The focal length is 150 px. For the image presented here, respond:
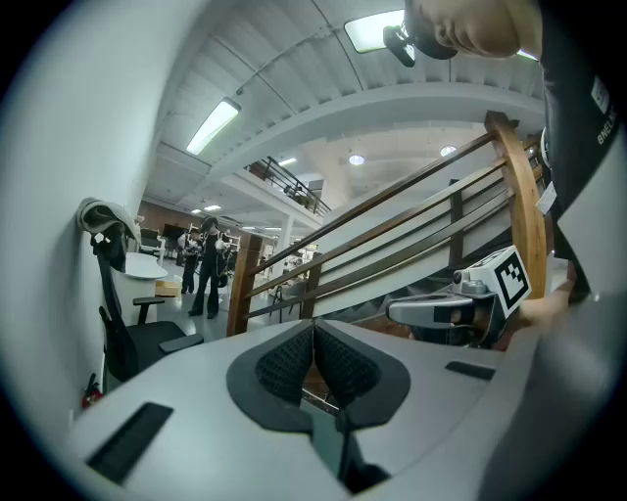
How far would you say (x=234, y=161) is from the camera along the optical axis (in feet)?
6.52

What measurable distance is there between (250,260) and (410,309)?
1453 mm

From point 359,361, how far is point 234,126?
7.830 ft

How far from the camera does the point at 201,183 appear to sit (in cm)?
305.2

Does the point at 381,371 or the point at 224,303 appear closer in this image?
the point at 381,371

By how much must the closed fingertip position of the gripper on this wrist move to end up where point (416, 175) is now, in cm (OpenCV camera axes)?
(63.1, -48.0, 62.4)

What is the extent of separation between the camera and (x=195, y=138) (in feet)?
3.98

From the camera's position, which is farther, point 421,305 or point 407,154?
point 407,154

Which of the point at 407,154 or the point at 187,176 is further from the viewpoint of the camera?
the point at 407,154

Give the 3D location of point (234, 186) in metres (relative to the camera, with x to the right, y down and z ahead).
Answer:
(-1.701, -1.336, 2.971)

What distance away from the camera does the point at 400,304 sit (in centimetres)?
16.9

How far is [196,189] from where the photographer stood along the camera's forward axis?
336.3 centimetres

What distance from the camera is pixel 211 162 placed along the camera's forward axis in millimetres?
2392

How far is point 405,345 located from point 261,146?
2.10 meters

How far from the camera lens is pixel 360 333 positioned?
0.279 ft

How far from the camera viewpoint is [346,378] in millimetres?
68

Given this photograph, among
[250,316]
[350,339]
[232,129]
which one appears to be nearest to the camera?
[350,339]

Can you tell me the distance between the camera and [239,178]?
301.6cm

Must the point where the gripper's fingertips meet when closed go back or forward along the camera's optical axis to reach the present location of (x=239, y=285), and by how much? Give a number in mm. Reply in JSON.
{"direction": "forward", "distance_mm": 1244}

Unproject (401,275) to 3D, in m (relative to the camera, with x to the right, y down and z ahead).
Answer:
(1.287, 0.421, 1.904)

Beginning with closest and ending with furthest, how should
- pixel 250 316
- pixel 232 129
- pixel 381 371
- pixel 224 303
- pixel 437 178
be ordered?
pixel 381 371
pixel 250 316
pixel 232 129
pixel 437 178
pixel 224 303

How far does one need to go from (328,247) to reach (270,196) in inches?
89.59

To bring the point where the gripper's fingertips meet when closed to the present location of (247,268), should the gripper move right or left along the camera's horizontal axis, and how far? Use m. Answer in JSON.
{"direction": "left", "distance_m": 0.634}

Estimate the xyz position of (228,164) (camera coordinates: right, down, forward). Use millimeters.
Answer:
(-1346, -1336, 2074)

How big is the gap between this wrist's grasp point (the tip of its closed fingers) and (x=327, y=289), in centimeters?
86.9

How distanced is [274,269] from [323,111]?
4189mm

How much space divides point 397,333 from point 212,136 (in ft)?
7.87
